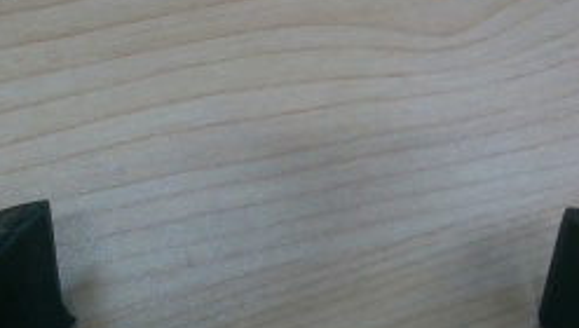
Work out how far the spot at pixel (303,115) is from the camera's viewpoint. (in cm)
11.9 centimetres
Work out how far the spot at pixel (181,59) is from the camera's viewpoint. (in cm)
12.4 centimetres
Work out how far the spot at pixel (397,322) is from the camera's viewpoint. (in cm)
9.7 centimetres
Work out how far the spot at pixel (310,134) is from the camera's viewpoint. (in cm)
11.6 centimetres
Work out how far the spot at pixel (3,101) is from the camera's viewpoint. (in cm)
11.5 centimetres
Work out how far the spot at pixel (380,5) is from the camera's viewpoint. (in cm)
13.8 centimetres
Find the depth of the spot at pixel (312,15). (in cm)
13.4 centimetres
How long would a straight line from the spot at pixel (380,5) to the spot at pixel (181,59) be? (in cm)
5.4 centimetres
